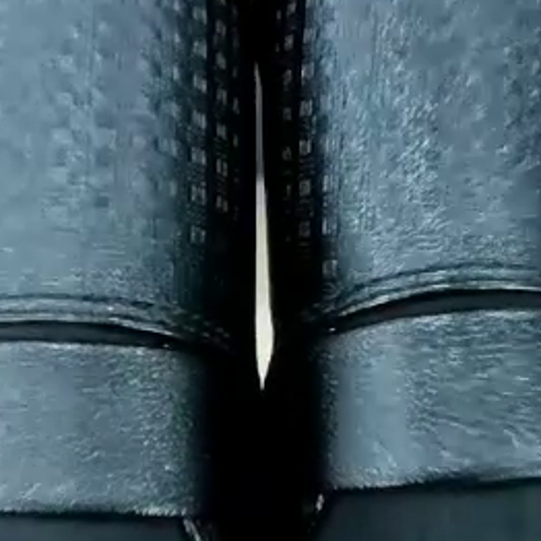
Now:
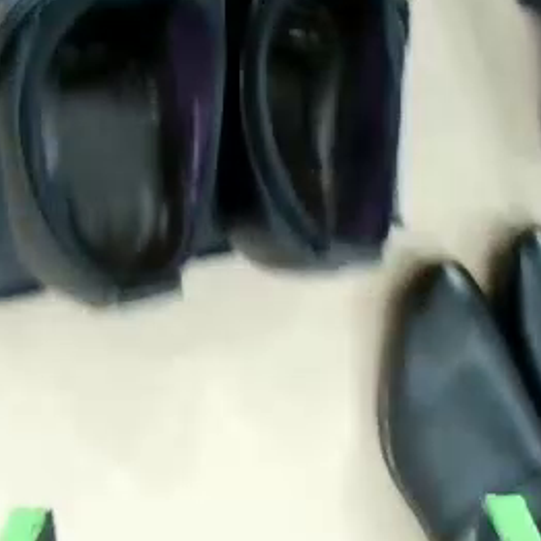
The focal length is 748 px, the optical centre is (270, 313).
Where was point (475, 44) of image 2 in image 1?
out of view
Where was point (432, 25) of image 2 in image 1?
out of view
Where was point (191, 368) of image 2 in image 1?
hidden
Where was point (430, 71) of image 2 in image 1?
out of view
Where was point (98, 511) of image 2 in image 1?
hidden
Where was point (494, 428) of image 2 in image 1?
out of view
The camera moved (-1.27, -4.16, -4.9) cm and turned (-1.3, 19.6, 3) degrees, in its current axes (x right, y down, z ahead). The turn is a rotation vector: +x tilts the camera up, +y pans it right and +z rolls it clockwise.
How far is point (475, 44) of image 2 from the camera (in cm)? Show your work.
Match in image 1: out of view, so can't triangulate
Estimated depth ≈ 48.0 cm
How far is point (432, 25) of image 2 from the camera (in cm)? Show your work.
Match in image 1: out of view, so can't triangulate
Estimated depth ≈ 46.6 cm
